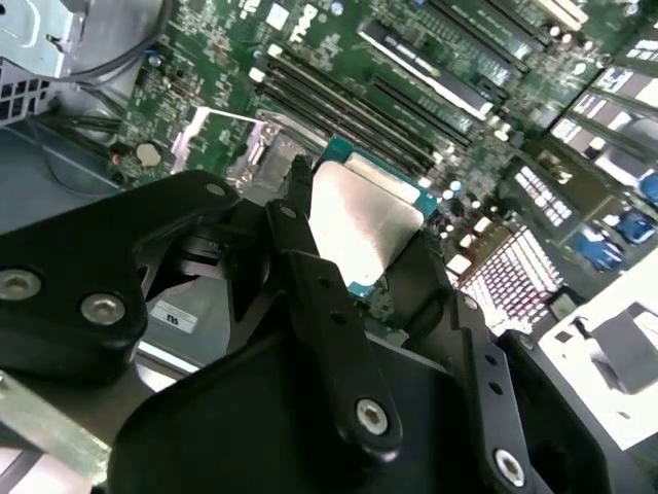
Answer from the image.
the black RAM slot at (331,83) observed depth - 0.303m
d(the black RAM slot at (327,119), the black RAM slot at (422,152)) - 0.078m
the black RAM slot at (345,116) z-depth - 0.314m
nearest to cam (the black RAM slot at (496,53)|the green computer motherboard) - the black RAM slot
